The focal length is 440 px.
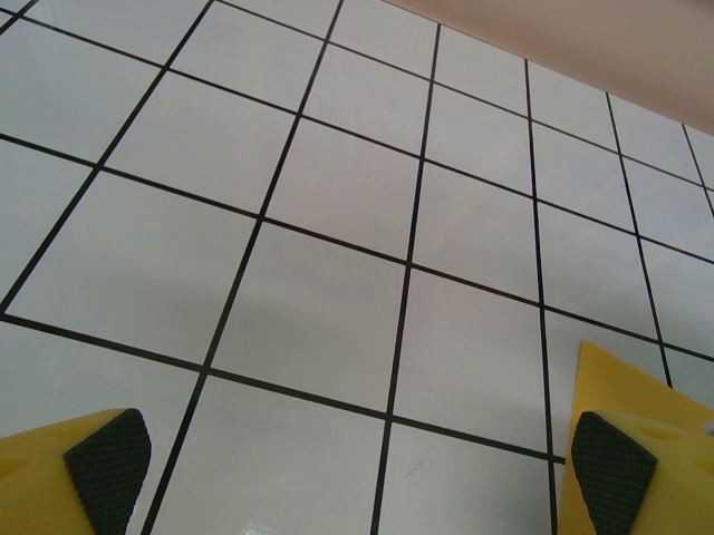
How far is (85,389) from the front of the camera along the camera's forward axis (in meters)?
0.20

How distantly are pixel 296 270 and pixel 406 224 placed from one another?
0.09m

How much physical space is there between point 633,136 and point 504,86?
0.15 m

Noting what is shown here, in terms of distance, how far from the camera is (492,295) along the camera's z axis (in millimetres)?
297

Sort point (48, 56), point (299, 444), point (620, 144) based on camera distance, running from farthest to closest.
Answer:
1. point (620, 144)
2. point (48, 56)
3. point (299, 444)

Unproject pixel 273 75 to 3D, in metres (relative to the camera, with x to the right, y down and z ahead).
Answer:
(-0.063, -0.152, 0.341)

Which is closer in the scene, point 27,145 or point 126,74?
point 27,145

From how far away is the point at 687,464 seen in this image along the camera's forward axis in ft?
0.22

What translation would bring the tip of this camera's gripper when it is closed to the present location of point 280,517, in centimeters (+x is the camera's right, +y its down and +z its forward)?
(-3.5, 7.9, 10.6)

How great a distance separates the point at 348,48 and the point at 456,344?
274 millimetres

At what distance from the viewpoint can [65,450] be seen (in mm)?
72

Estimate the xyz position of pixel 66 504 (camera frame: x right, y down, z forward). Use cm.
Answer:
(-4.6, 3.8, 7.0)

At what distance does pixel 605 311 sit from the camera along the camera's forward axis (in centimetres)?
31.8

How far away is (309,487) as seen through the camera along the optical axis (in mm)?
209

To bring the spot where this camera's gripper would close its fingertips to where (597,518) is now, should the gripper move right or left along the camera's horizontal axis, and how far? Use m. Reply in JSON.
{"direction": "right", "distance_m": 0.047}

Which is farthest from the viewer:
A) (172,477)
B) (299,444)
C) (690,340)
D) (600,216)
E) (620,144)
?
(620,144)

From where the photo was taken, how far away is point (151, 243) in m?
0.25

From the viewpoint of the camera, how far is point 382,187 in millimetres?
316

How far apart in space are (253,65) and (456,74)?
0.19 meters

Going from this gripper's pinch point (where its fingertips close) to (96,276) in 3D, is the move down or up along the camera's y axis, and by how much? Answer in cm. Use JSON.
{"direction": "up", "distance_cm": 3.1}

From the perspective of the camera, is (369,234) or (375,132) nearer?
(369,234)

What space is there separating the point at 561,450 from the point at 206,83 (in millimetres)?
338

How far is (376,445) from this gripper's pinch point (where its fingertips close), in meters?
0.15

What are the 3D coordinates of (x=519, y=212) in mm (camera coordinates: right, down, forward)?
(128, -45, 344)

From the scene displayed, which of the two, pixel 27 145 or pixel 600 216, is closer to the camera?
pixel 27 145

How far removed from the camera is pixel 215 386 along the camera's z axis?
22.0cm

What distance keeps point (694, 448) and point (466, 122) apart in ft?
1.14
